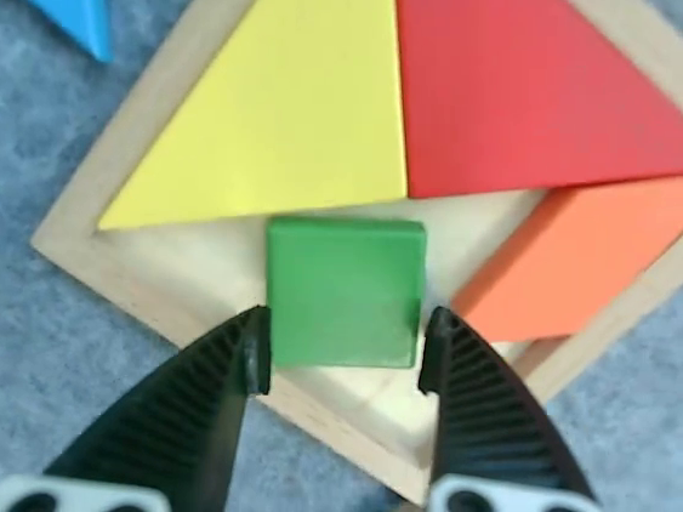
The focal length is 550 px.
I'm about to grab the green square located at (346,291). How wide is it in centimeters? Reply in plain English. Probably around 3.6 centimetres.
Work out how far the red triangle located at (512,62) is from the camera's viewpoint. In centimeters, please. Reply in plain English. 10.9 centimetres.
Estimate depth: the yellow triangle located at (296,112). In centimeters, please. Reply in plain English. 11.2 centimetres from the camera.
